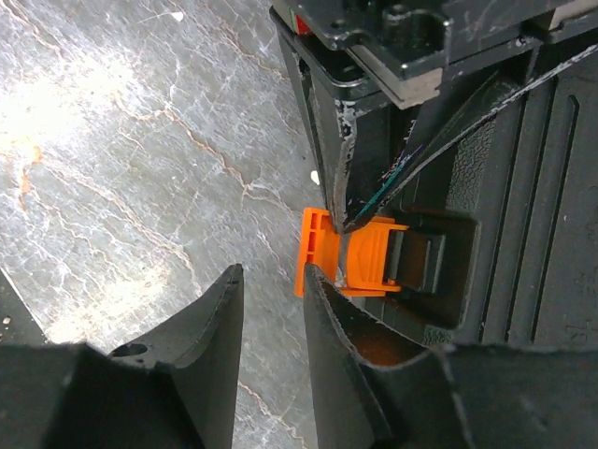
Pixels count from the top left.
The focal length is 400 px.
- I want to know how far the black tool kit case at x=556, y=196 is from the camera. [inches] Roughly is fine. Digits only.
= 6
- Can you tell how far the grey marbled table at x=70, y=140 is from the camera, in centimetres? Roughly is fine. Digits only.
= 17
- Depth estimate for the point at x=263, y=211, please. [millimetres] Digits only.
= 199
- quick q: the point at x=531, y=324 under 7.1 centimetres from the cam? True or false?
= False.
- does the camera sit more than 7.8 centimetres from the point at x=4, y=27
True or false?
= True.
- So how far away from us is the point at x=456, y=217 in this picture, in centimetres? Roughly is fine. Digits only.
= 16
